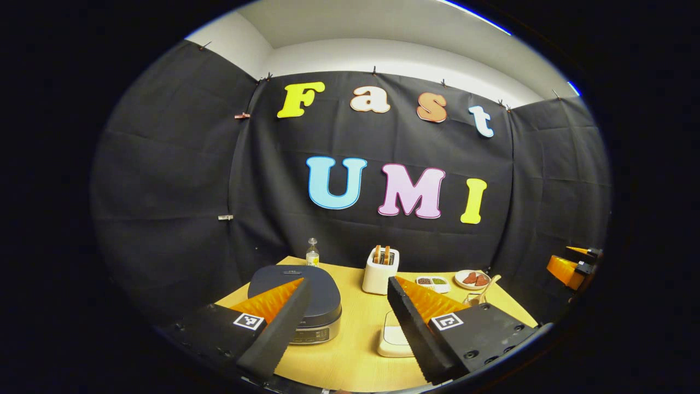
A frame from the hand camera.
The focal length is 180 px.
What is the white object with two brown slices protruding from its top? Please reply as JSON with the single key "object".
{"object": "toaster"}
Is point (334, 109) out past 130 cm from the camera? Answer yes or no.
No
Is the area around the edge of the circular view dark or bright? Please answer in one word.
Dark
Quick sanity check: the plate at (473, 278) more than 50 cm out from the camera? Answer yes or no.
Yes
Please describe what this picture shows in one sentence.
A fisheye view shows a two-jawed gripper above a wooden table holding a toaster, a dark rounded appliance, a bottle and some dishes, with colourful letters on a black curtain behind.
